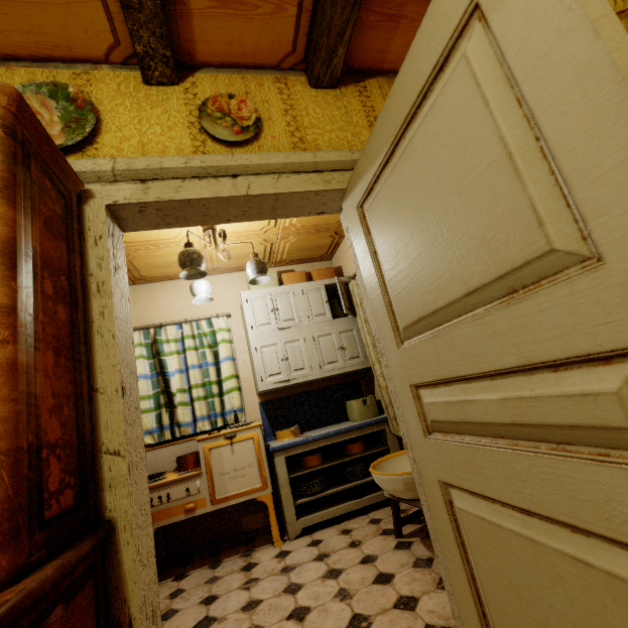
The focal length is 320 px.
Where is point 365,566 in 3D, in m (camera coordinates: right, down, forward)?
(0.35, 1.73, 2.21)

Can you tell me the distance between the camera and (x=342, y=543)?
260cm

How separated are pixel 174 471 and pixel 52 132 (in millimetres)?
3102

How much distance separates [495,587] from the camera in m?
1.02

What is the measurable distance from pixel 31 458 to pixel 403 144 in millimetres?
1396

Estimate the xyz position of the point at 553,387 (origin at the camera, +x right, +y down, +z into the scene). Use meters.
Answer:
(0.54, 0.17, 0.73)

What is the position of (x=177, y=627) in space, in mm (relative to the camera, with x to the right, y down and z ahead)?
(-857, 1972, 2015)

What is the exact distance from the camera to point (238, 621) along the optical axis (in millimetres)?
1936

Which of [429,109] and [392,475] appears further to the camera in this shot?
[392,475]

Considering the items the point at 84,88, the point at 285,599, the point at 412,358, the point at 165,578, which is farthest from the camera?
the point at 165,578

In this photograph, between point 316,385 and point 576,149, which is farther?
point 316,385

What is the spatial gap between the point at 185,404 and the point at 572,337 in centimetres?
360

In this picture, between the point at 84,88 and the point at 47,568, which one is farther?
the point at 84,88

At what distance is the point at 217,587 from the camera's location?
94.1 inches

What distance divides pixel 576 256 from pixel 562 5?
45cm

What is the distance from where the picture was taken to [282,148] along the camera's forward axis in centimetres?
164

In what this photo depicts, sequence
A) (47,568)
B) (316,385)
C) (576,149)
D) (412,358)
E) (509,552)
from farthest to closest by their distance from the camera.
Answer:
1. (316,385)
2. (412,358)
3. (509,552)
4. (47,568)
5. (576,149)

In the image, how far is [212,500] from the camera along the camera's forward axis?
2.82 meters

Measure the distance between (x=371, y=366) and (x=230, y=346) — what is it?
1.65 meters

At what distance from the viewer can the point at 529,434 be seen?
2.70ft

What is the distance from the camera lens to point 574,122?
0.60 metres

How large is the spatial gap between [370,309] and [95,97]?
1.64 meters

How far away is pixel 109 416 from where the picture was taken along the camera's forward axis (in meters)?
1.11
